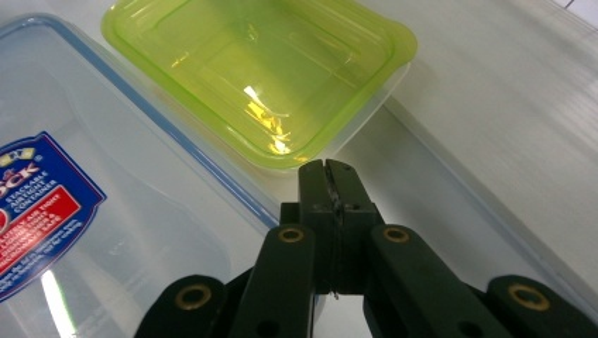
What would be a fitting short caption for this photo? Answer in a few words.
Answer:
Robot gripper above plastic food containers
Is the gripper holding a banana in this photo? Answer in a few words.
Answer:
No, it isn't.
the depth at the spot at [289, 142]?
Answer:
Maybe 19.8 cm.
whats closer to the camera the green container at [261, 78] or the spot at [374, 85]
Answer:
Going with the spot at [374, 85].
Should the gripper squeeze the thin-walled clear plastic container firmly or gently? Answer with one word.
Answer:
Gently
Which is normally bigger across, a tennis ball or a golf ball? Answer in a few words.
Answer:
A tennis ball
